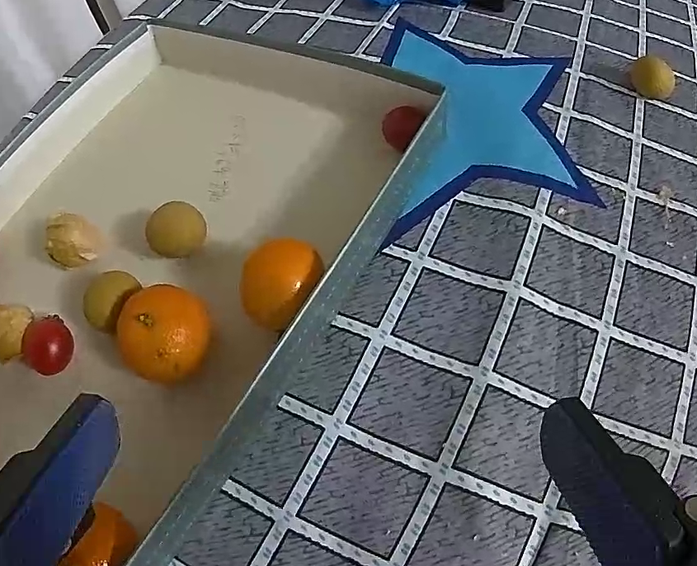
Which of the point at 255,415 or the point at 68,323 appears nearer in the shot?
the point at 255,415

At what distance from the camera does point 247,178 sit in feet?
0.803

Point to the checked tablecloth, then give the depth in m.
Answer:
[569, 349], 0.188 m

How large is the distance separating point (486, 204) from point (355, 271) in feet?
0.236

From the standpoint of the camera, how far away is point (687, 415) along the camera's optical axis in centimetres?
16.7

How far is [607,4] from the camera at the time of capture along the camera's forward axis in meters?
0.301

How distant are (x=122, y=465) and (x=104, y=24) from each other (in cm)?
72.9

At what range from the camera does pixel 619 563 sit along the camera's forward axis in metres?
0.070

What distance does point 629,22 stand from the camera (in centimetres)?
28.8

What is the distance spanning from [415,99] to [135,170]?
15.5cm

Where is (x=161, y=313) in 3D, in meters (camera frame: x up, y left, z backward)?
(-0.012, 0.068, -0.177)

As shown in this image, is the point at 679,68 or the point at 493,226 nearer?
the point at 493,226

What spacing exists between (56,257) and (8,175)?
0.263 ft

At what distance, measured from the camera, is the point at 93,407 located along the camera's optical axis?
0.329 ft

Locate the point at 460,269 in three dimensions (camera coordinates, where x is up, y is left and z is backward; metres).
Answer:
(0.005, -0.047, -0.212)

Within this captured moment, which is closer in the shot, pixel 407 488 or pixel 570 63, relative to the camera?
pixel 407 488

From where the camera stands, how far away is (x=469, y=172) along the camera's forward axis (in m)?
0.235

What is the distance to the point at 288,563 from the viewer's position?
0.161 metres
